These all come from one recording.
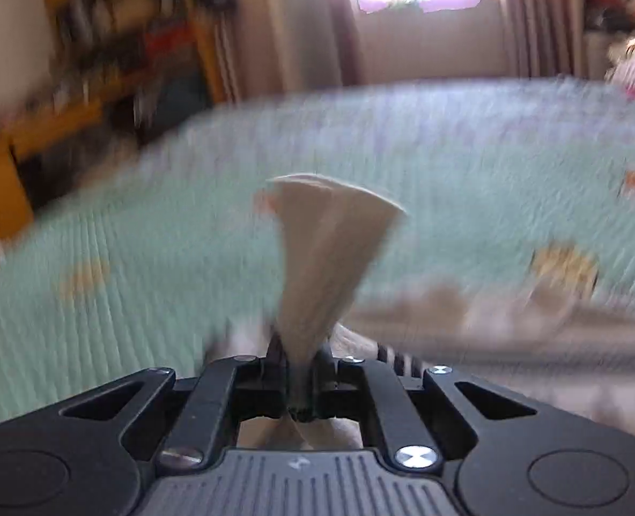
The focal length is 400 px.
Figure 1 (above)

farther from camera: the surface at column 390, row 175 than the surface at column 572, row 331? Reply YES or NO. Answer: YES
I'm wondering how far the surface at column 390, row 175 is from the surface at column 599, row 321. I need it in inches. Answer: 17.6 inches
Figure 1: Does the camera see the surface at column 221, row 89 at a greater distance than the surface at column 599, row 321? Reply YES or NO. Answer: YES
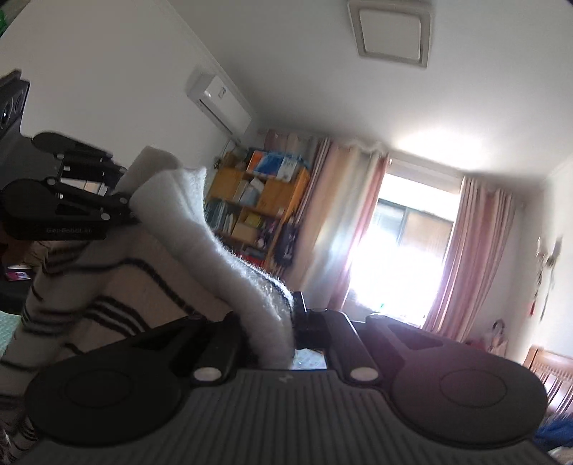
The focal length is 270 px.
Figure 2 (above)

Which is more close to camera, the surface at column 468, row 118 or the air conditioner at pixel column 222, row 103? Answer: The surface at column 468, row 118
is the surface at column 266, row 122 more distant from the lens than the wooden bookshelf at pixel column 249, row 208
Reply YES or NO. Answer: YES
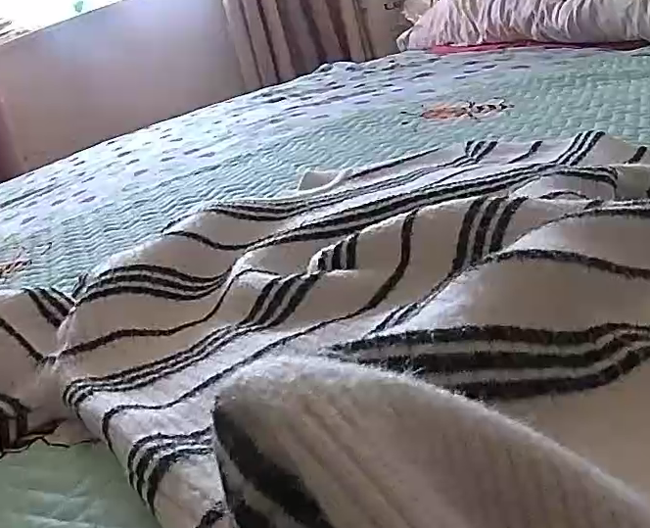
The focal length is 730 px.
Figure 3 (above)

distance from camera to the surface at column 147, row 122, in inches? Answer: 102.3 inches
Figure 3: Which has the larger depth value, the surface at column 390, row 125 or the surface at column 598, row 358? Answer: The surface at column 390, row 125
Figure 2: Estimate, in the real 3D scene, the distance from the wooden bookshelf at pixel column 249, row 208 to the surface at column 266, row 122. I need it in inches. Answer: 53.1 inches
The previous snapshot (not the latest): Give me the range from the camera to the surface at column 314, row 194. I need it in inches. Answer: 115.9 inches
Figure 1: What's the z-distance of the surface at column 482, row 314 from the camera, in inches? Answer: 12.6 inches
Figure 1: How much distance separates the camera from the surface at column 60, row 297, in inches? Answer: 18.8 inches
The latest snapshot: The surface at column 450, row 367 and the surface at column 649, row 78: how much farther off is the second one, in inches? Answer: 28.5 inches
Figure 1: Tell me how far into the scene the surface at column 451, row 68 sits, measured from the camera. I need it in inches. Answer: 82.2 inches
